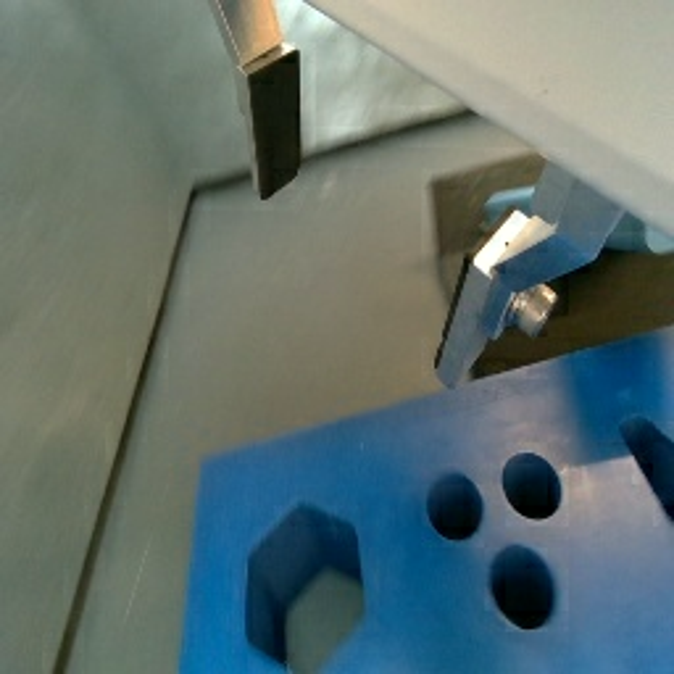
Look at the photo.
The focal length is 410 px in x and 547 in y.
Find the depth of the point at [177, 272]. approx. 340 mm
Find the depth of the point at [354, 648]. approx. 124 mm
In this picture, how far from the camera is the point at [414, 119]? approx. 376 mm
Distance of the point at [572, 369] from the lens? approx. 160 mm
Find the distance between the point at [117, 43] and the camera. approx. 404 mm
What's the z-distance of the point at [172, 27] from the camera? approx. 398 mm
